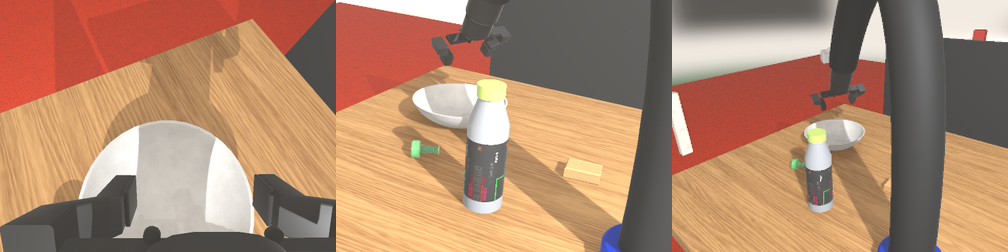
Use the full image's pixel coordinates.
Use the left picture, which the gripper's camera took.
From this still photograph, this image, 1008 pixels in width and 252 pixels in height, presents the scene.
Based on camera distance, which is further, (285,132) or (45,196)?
(285,132)

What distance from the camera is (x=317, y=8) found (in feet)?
5.188

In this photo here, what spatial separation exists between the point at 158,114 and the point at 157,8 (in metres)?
1.610

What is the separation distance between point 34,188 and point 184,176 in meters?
0.155

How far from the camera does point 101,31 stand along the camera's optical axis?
140.4 centimetres

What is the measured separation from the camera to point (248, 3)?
5.153ft

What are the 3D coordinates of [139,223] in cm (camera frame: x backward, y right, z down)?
(-18.0, -2.7, 9.5)

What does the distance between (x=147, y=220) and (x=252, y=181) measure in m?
0.119

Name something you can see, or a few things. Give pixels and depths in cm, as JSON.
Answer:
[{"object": "bowl", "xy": [176, 179], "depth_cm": 19.4}]

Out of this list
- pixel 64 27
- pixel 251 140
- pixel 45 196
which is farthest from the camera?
pixel 64 27

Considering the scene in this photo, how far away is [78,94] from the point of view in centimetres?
22.8

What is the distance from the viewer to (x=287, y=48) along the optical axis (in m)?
1.414

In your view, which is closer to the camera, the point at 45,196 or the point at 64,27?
the point at 45,196

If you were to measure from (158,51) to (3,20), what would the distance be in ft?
3.923

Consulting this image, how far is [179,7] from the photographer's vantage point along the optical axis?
151.8 centimetres

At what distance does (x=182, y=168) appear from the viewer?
19.8 cm

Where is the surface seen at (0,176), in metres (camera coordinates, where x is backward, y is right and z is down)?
(-0.194, -0.173, 0.052)

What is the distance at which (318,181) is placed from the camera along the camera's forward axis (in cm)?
20.2
